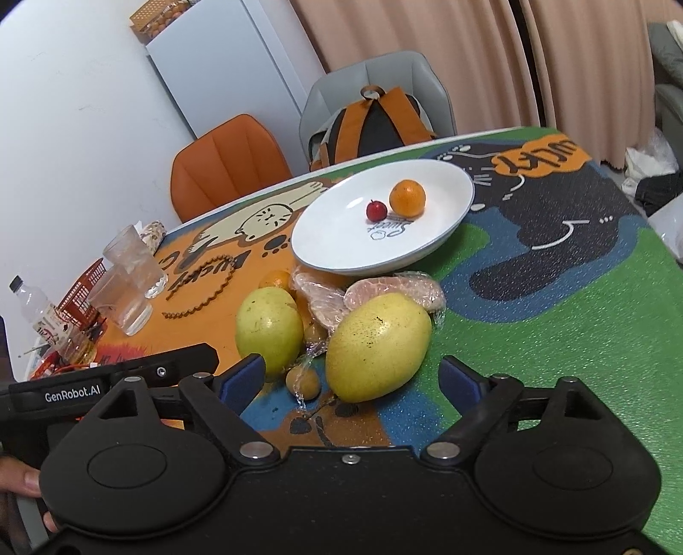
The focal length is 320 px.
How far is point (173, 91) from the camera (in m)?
1.023
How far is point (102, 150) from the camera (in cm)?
78.6
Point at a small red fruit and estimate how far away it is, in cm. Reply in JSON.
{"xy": [375, 211], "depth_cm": 36.5}
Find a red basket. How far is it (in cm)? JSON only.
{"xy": [77, 303], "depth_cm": 52.7}
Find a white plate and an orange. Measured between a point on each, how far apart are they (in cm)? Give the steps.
White plate: pixel (333, 235), depth ≈ 37.3 cm
Orange: pixel (406, 199), depth ≈ 33.4 cm
Gap across the image ≈ 8.8 cm
Depth gap = 37.3 - 33.4 = 3.9 cm
Total distance = sqrt(gap across the image^2 + depth gap^2) = sqrt(8.8^2 + 3.9^2) = 9.6 cm
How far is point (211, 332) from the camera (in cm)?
35.4
